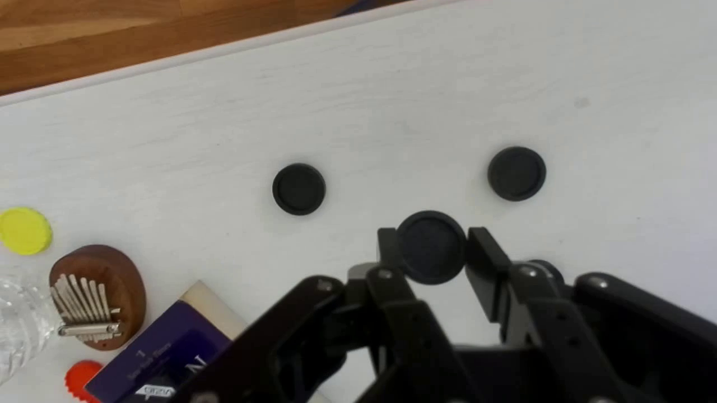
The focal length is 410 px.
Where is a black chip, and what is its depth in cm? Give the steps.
Pixel: (299, 186)
Opposite edges: (280, 170), (317, 207)
Size in the image = √((317 − 280)² + (207 − 170)²) = 52 px
Real size ≈ 3.1 cm
Depth = focal length × real size ÷ size in the image = 410 × 3.1 ÷ 52 = 24.4 cm
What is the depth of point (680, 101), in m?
0.219
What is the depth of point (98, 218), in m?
0.264
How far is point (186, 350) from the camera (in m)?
0.247
